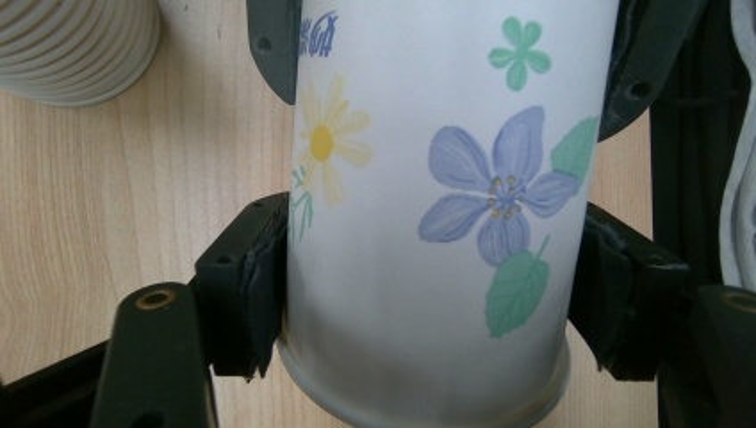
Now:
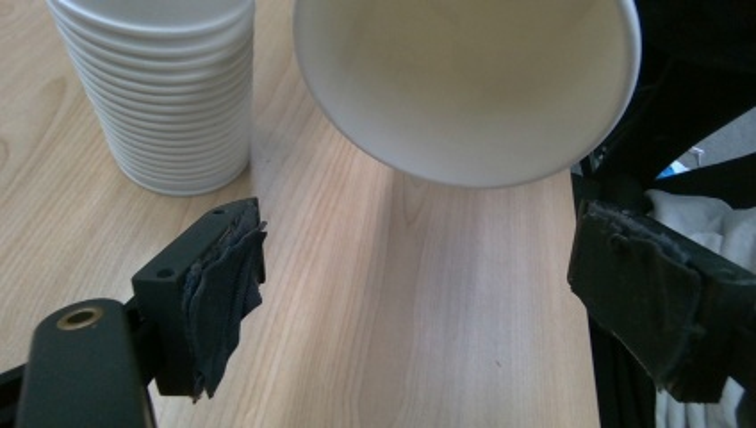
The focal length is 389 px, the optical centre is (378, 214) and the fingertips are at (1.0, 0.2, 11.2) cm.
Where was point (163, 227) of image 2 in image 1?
[104, 148]
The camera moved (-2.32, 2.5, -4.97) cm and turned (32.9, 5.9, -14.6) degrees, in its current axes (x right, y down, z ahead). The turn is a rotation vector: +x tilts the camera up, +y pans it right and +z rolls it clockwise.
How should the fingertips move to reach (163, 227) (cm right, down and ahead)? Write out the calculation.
Match in image 1: (104, 148)
Lens distortion: small
With the camera's turn undone = (104, 148) rotated by (-32.9, -5.9, 14.6) degrees = (32, 299)
Parallax in x = 32 - 163 = -131 px
Pixels from centre = 32 - 378 = -346 px
Depth = (focal length * move right - pixels from centre * move ahead) / parallax = (389 * (-2.32) - (-346) * (-4.97)) / (-131) = (-902.48 - 1719.62) / (-131) = -2622.1 / (-131) = 20.0 cm
Right of the camera = (x - centre x) * depth / focal length = (163 - 378) * 20.0 / 389 = -11.1 cm
Down from the camera = (y - centre y) * depth / focal length = (227 - 214) * 20.0 / 389 = 0.7 cm
From the fingertips = (right, down, depth) - fingertips = (-11.1, 0.7, 20.0) - (1.0, 0.2, 11.2) = (-12.1, 0.5, 8.8) cm
Between the fingers? no
